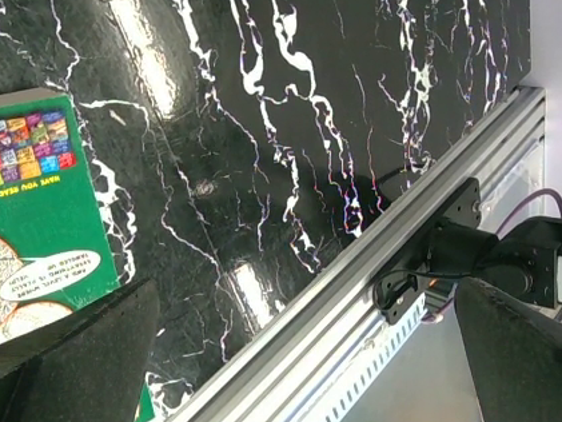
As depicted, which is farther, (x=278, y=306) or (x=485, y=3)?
(x=485, y=3)

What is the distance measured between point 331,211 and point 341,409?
21.3cm

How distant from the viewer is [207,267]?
1.186 feet

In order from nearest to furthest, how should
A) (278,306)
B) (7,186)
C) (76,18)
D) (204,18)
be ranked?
1. (7,186)
2. (76,18)
3. (204,18)
4. (278,306)

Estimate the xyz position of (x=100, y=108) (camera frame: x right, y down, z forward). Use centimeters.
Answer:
(-9.6, -5.5, 28.7)

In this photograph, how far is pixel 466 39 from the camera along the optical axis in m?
0.53

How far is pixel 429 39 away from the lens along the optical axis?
0.48 meters

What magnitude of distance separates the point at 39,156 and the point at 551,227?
1.442ft

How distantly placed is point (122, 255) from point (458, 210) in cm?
39.9

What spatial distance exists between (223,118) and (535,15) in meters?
0.50

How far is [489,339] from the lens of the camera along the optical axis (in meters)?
0.12

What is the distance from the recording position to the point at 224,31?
0.33m

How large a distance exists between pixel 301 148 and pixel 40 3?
0.654 ft

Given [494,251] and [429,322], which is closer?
[494,251]

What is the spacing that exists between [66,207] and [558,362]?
229 mm

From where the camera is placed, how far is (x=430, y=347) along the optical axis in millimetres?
629

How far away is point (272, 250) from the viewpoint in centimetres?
40.2

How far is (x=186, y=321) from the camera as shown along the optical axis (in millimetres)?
359

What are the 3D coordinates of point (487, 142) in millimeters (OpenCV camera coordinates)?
(253, -84, 621)

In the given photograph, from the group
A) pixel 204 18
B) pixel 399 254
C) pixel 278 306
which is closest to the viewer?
pixel 204 18

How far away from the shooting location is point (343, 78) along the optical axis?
1.360 feet

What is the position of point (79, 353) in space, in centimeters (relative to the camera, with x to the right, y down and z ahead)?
(-3.7, 2.7, 9.9)

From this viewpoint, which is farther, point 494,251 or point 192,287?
point 494,251
